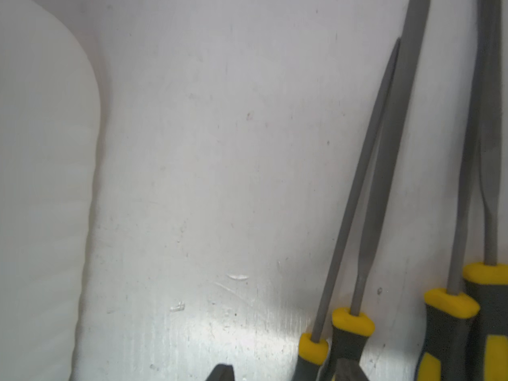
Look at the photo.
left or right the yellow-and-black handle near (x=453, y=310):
right
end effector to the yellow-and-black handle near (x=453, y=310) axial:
1.0 cm
